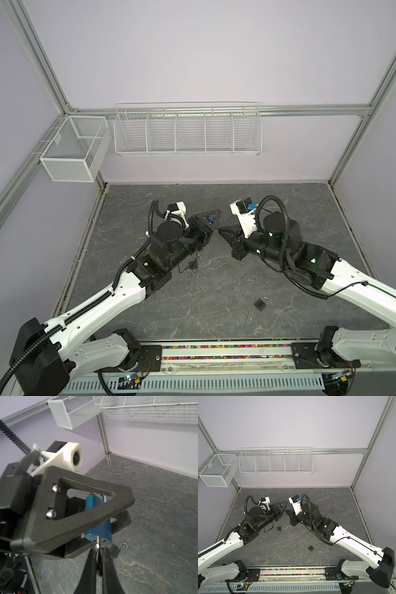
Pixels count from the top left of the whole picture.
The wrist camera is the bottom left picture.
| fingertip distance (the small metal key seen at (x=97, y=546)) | 7 millimeters |
